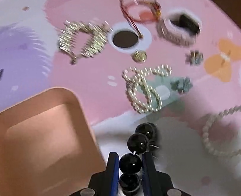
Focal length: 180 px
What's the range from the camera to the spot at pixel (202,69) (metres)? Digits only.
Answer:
0.259
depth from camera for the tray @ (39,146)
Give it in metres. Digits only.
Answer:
0.209
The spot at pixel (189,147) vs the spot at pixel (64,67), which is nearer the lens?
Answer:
spot at pixel (189,147)
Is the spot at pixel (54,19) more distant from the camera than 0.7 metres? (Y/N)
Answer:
N
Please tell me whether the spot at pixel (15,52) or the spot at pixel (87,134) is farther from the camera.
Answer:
spot at pixel (15,52)
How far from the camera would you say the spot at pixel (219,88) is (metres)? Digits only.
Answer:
0.247
